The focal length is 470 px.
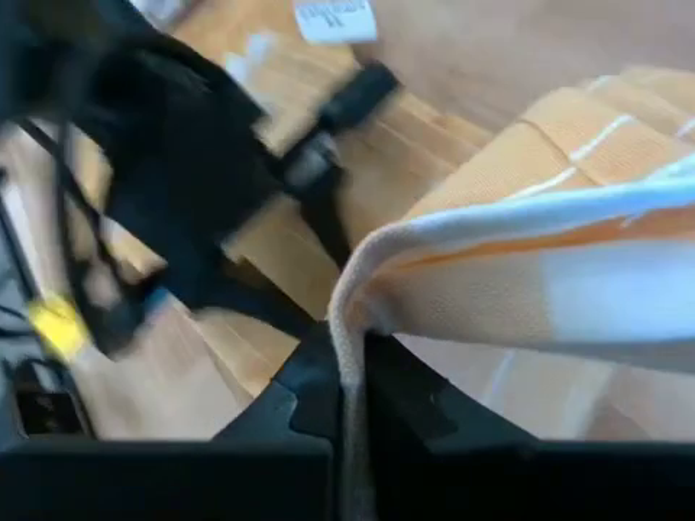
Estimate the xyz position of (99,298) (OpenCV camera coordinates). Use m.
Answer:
(-0.112, 0.017, 0.200)

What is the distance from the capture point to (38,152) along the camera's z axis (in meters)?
0.45

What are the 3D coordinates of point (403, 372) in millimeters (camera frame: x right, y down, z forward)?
(9, 18, 75)

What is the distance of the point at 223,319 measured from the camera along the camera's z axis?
28.3 cm

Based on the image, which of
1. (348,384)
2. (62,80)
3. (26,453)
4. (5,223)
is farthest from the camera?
(5,223)

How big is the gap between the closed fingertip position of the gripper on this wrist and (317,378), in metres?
0.04

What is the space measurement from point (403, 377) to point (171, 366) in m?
0.25

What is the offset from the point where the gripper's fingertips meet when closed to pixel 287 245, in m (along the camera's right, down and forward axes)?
(-0.037, -0.028, 0.174)

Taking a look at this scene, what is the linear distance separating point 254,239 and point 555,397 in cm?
18.8

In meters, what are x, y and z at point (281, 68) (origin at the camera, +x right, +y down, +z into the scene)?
(-0.047, -0.136, 0.325)

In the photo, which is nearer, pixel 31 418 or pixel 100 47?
pixel 100 47

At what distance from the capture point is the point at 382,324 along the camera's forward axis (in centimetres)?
9.6

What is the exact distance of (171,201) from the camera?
0.16m

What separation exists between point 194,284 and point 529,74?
0.675 feet

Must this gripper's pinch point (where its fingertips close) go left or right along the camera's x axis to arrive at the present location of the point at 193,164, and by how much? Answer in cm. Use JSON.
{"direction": "left", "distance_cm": 5.2}

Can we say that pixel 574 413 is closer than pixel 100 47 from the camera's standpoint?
No

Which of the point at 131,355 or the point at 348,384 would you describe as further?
the point at 131,355

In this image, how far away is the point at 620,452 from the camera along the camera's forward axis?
0.115 ft

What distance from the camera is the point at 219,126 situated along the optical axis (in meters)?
0.15

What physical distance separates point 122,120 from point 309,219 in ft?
0.30

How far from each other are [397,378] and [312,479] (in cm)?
4.2

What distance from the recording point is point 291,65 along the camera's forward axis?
323mm

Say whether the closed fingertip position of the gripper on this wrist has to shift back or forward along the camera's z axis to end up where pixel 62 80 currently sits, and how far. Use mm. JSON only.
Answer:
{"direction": "forward", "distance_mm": 35}

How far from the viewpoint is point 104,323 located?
0.658 feet

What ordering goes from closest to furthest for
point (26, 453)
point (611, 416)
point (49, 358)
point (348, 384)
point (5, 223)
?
point (26, 453)
point (348, 384)
point (611, 416)
point (49, 358)
point (5, 223)

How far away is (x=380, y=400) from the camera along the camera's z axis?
7.3 cm

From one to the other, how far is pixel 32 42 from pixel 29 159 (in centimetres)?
40.6
